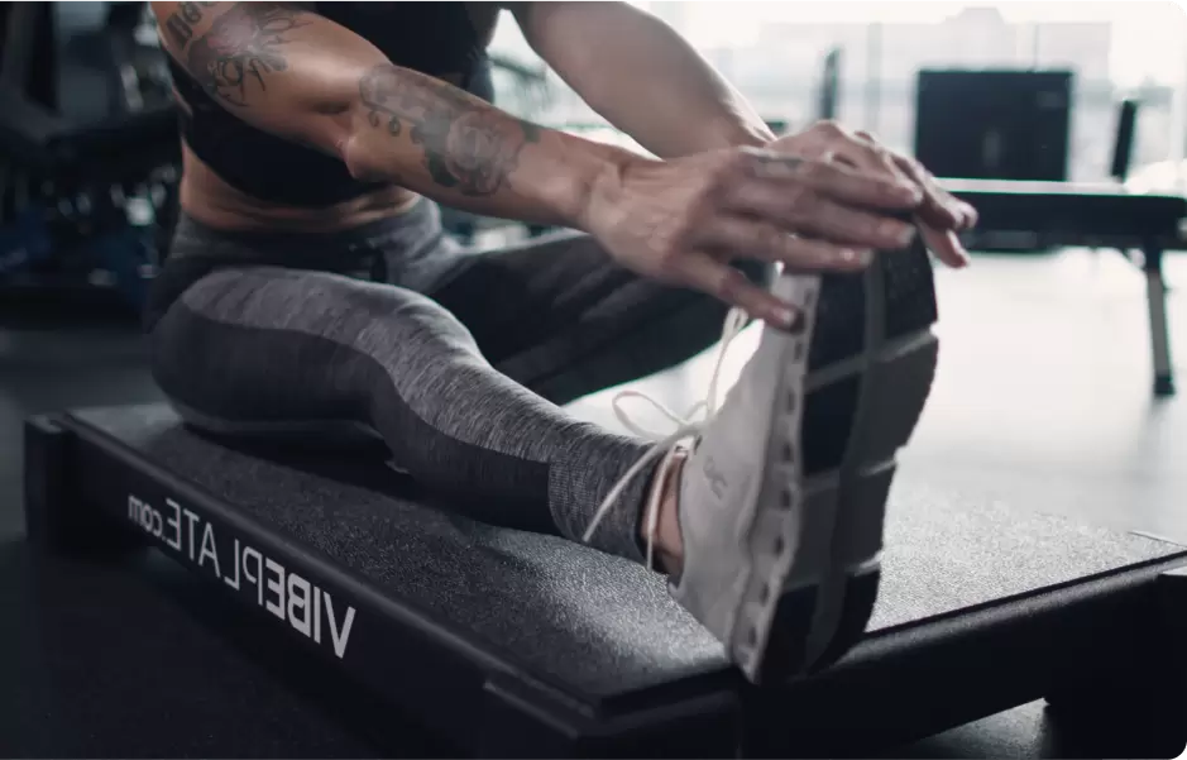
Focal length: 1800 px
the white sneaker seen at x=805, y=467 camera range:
99.4 centimetres
